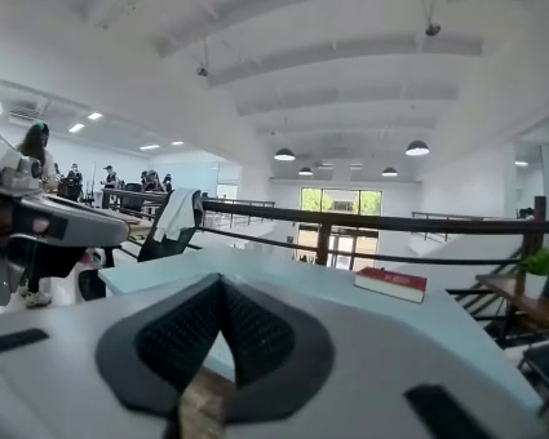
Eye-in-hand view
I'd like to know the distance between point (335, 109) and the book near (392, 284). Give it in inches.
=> approx. 208.9 inches
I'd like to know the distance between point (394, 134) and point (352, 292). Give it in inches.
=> approx. 260.8 inches
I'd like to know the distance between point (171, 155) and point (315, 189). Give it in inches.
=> approx. 200.0 inches
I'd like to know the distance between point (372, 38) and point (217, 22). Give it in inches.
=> approx. 108.3 inches
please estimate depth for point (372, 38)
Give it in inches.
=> approx. 99.9 inches
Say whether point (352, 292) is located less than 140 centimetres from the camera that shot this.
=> yes
